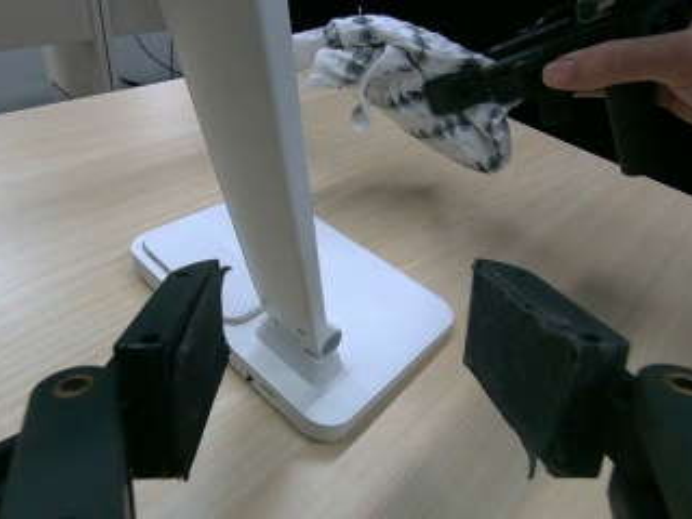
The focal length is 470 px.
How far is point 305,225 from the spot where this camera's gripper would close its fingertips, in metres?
0.036

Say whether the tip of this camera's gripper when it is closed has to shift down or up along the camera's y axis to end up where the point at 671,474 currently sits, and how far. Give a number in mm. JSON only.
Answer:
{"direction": "down", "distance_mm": 16}

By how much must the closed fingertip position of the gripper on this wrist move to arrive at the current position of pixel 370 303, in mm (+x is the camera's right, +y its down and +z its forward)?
(13, 18, 161)

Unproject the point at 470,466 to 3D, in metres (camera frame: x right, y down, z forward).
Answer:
(0.058, 0.097, 0.225)

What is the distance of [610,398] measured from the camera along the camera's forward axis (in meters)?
0.072

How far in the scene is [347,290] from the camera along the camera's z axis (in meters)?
0.279

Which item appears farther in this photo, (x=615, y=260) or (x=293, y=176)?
(x=615, y=260)

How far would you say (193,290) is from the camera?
3.34 inches

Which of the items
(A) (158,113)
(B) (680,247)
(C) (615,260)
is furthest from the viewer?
(A) (158,113)

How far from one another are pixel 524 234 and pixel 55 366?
0.335 m

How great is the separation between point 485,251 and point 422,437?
0.556 ft

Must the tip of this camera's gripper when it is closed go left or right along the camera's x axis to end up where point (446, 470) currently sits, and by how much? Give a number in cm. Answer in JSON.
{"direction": "right", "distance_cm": 4.6}

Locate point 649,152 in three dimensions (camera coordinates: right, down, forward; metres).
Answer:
(0.188, -0.067, 0.306)

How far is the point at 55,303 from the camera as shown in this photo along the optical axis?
0.824 feet

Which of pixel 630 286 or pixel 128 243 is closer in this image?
pixel 128 243

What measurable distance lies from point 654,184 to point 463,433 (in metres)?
0.389

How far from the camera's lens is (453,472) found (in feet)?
0.725

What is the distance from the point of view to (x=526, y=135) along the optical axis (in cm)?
53.8

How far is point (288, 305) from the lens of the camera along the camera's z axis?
0.190 metres

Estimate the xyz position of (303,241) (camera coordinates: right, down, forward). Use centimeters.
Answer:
(-1.4, -0.6, 14.7)

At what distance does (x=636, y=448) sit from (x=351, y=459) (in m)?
0.168

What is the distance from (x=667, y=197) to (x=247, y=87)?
1.615ft

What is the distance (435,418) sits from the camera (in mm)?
241

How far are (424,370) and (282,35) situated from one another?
0.677ft

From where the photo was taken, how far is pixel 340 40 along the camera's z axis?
0.304 metres

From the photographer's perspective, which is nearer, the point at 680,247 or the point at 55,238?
the point at 55,238

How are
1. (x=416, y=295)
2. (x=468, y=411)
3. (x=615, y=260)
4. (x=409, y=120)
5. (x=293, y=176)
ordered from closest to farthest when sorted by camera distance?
(x=293, y=176)
(x=468, y=411)
(x=416, y=295)
(x=409, y=120)
(x=615, y=260)
